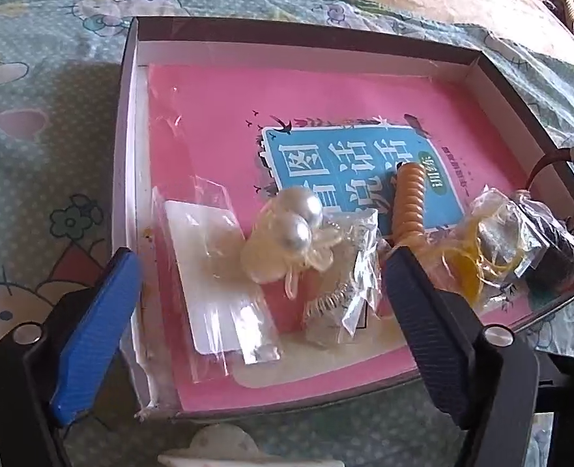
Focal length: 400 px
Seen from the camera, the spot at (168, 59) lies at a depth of 9.4 inches.
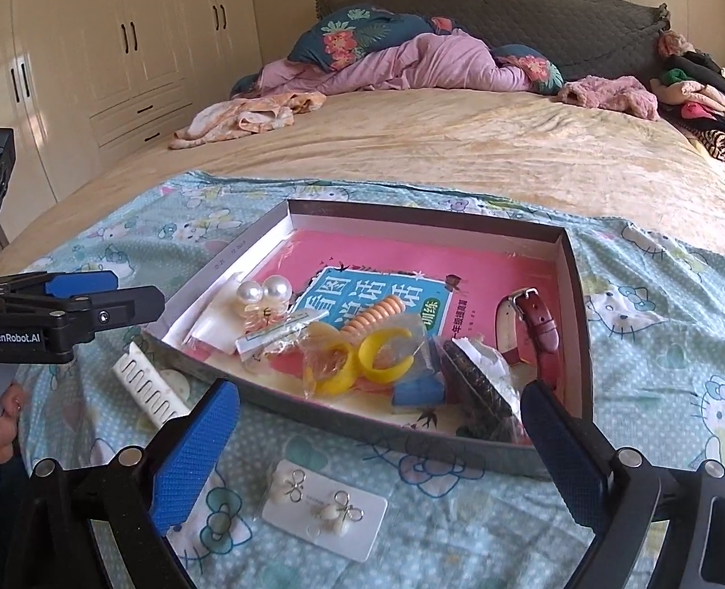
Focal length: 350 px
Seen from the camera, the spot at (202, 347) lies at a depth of 9.9 inches.
